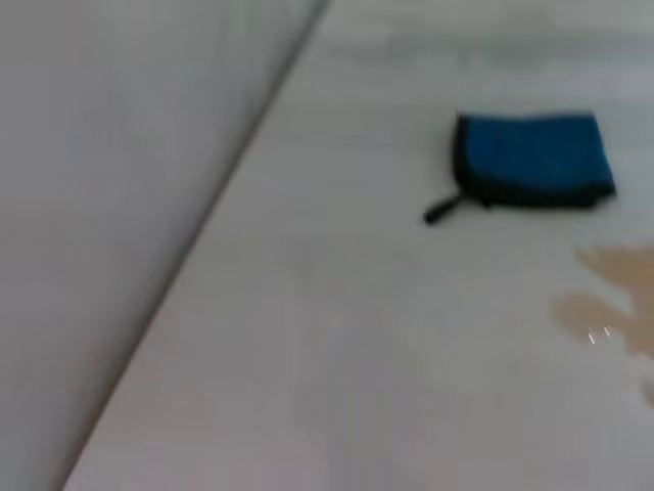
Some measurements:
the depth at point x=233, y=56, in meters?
Approximately 0.590 m.
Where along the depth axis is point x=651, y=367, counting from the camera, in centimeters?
Roughly 41.3 cm.
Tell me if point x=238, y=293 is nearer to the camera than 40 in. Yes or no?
Yes
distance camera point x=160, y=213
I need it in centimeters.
It's about 51.6 cm away.
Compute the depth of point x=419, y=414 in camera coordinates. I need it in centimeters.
Around 42.3 cm.
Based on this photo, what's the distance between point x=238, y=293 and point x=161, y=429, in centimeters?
The distance is about 12.0 cm.
